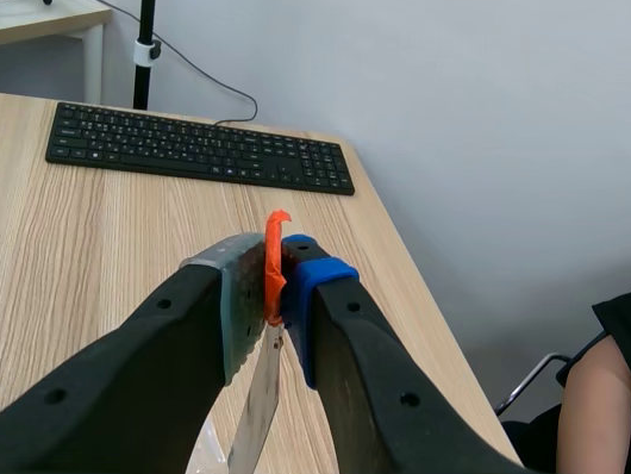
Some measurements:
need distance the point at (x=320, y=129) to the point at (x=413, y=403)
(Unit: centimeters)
79.8 centimeters.
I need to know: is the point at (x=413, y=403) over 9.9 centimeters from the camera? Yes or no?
No.
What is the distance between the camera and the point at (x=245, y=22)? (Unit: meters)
0.795 meters.
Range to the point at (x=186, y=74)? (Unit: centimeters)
90.4 centimeters.
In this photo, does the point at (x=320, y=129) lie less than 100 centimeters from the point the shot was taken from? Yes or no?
Yes.
